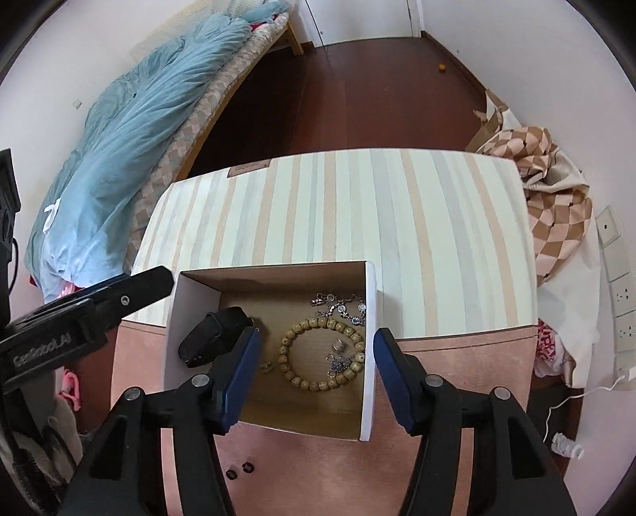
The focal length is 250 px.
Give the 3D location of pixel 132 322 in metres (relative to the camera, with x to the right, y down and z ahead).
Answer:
(-0.297, 0.084, 0.310)

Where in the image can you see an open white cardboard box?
[368, 357]

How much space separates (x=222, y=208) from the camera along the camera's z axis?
0.324m

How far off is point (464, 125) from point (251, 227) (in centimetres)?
105.9

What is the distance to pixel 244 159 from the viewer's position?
1.046 m

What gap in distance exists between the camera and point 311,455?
0.185 m

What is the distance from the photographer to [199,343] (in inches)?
7.39

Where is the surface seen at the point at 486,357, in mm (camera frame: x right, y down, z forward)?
(154, 80, 173)

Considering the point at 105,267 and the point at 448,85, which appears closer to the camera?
the point at 105,267

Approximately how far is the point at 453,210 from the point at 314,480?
12.35 inches

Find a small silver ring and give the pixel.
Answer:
(340,345)

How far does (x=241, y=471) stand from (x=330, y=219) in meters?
0.303

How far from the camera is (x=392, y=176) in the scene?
0.264 meters

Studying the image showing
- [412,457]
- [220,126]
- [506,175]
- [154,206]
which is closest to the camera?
[412,457]

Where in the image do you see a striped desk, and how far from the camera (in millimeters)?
[358, 206], 262 millimeters

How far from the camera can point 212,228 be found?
31.7cm

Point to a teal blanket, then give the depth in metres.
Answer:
(131,147), 0.361 metres

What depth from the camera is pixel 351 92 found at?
1.042 meters

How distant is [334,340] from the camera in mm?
218

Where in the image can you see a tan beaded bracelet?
(322, 353)

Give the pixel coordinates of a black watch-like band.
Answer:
[213,337]

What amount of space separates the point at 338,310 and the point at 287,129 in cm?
110.2

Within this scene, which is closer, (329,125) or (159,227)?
(159,227)
